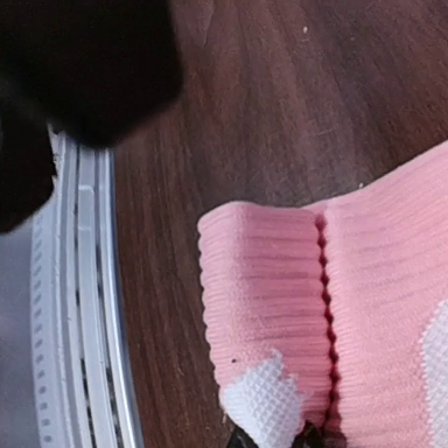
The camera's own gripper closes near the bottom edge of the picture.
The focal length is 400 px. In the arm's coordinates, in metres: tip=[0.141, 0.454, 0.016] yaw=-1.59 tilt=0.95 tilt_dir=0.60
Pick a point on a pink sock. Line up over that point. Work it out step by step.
Pink sock: at (445, 309)
Where the gripper would land: (301, 433)
Gap right in the image: about 0.044 m
Gap up in the image: about 0.030 m
Image right, in the arm's axes = (cos(yaw), sin(yaw)) = (cos(-1.59), sin(-1.59)) = (-0.019, -1.000)
Image up, in the arm's axes = (-sin(yaw), cos(yaw)) = (1.000, -0.019)
Move = gap right * image right + gap up * image up = 0.044 * (-0.019, -1.000) + 0.030 * (1.000, -0.019) = (0.029, -0.045) m
Goal = tip + move = (0.141, 0.454) + (0.029, -0.045) = (0.170, 0.409) m
Length of the move = sqrt(0.029^2 + (-0.045)^2) = 0.054 m
Lined up already (within 0.02 m)? 0.054 >= 0.02, so no
